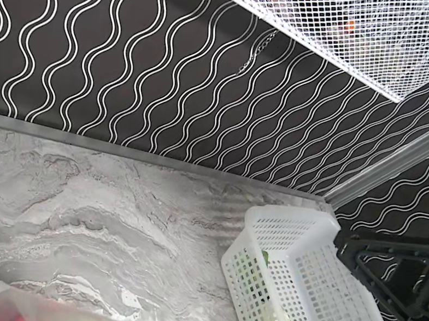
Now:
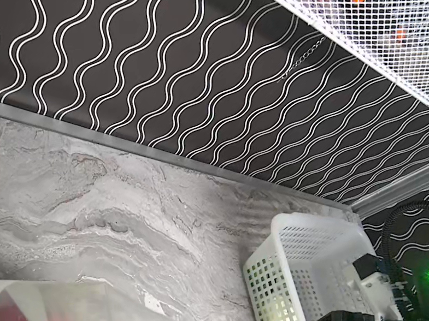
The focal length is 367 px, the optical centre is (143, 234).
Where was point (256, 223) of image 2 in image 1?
[231, 216]
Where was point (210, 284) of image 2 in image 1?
[186, 277]
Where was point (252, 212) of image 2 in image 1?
[226, 206]
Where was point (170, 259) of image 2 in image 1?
[146, 254]
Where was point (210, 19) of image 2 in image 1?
[172, 18]
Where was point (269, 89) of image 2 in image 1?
[235, 85]
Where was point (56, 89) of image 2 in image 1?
[24, 91]
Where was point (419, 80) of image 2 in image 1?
[370, 69]
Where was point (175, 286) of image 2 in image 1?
[151, 281]
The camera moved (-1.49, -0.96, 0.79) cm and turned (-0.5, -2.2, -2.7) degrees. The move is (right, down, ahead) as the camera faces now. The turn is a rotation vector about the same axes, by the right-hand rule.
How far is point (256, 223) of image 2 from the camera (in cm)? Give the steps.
Same point in image 1: (231, 216)
Lens distortion: small
With the camera's turn undone = (231, 216) rotated by (0.5, 2.2, 2.7) degrees = (247, 217)
Parallax in x = 247 - 256 = -9 px, too small to triangulate
Depth ≈ 66.9 cm
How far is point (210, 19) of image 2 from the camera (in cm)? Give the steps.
Same point in image 1: (172, 18)
Lens distortion: small, but non-square pixels can throw off triangulation
Depth ≈ 44.3 cm
